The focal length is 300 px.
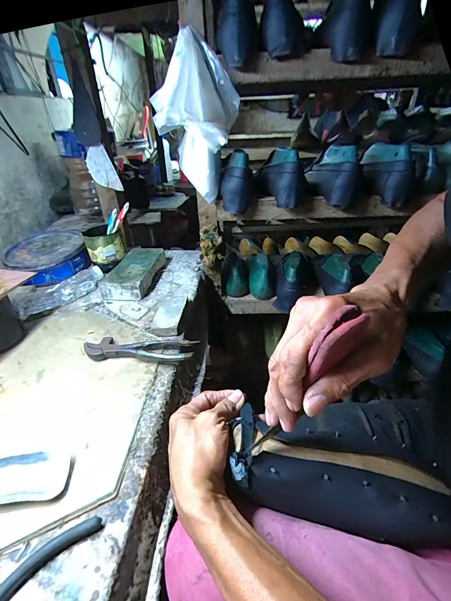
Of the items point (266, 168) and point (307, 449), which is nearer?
point (307, 449)

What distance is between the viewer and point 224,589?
0.213m

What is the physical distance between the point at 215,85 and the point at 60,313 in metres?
0.524

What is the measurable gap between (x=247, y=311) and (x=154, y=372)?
39.4 centimetres

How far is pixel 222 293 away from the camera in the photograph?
0.776 m

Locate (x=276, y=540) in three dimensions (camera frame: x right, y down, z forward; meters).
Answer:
(0.047, 0.219, 0.272)

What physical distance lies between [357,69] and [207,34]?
267 millimetres

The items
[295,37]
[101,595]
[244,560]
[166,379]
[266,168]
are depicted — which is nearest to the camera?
[244,560]

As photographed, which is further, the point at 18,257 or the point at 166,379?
the point at 18,257

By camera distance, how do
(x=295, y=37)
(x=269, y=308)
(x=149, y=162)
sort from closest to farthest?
(x=295, y=37), (x=269, y=308), (x=149, y=162)

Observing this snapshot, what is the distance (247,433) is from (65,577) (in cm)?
20.0

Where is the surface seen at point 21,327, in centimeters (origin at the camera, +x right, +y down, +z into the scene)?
(-38.6, 5.0, 56.5)

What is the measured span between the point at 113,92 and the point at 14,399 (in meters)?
1.581

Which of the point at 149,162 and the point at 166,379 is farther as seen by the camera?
the point at 149,162

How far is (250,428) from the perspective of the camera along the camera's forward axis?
0.329 m

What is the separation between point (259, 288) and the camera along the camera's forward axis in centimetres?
76.1

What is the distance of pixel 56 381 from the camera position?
0.456 m

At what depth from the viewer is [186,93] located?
0.519 meters

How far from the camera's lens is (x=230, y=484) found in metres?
0.314

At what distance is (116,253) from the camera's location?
71.3 centimetres

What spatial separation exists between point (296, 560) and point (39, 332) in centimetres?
53.8

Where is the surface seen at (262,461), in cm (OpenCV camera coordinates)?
(3.6, 16.1, 29.6)

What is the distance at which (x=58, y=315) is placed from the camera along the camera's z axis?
60.1 cm
